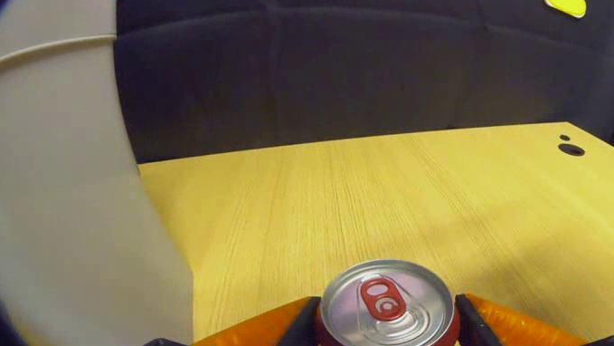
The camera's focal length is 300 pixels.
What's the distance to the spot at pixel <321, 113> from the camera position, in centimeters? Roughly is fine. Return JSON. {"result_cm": 48}
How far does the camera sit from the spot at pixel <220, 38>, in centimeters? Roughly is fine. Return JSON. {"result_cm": 38}
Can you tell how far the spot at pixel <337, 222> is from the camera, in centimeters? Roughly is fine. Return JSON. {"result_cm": 32}
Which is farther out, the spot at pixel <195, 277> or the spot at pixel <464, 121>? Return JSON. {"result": "spot at pixel <464, 121>"}
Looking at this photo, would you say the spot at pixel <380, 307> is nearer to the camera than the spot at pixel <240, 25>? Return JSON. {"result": true}
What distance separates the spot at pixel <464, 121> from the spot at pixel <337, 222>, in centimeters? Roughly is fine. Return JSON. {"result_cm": 36}
